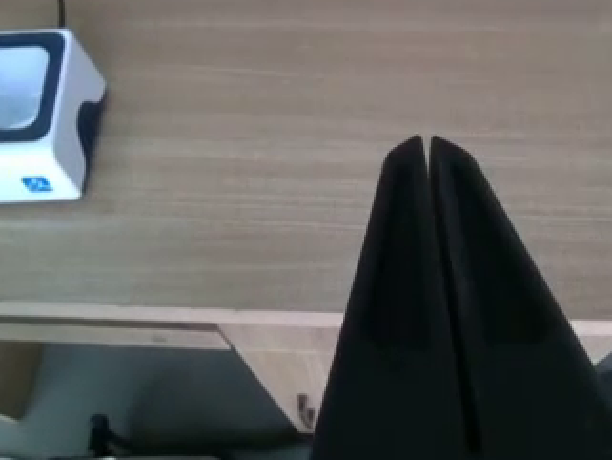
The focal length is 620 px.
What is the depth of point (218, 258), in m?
0.430
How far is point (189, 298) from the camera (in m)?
0.416
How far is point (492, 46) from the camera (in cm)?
53.0
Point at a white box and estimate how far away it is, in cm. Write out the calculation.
Pixel: (20, 94)
Edges: (12, 31), (12, 201)
Size in pixels = 201 - 31 = 170 px
Physical size ≈ 12.3 cm
Depth = focal length × physical size / size in pixels = 620 × 12.3 / 170 = 44.9 cm
